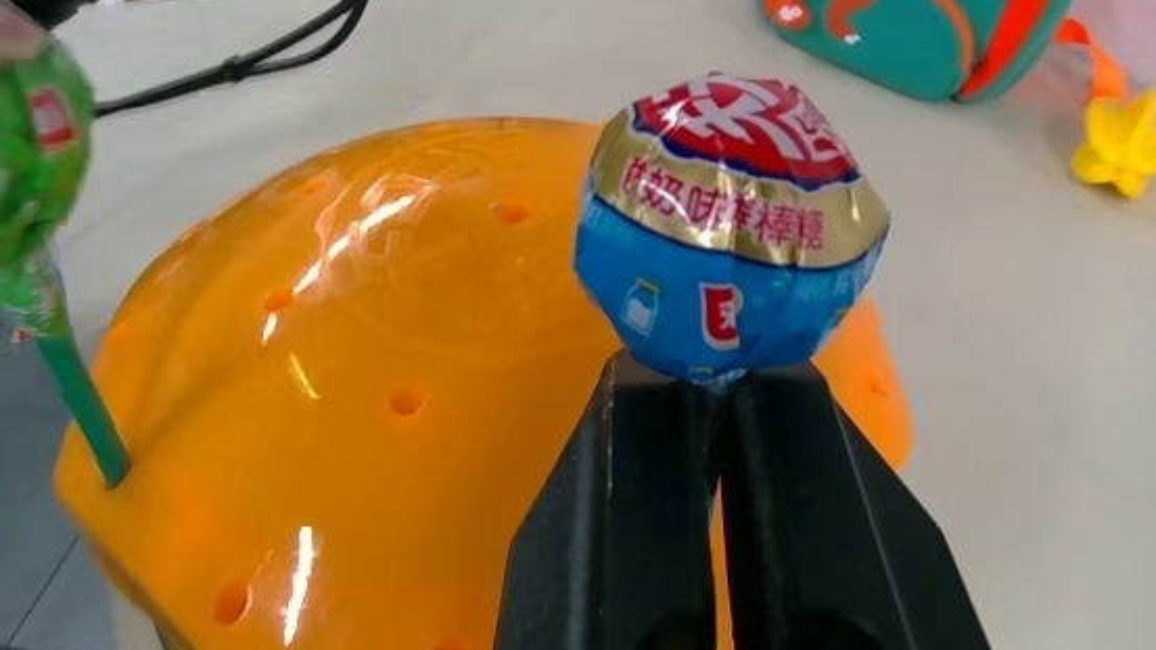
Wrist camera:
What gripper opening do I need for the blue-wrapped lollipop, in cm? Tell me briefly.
Roughly 2.9 cm.

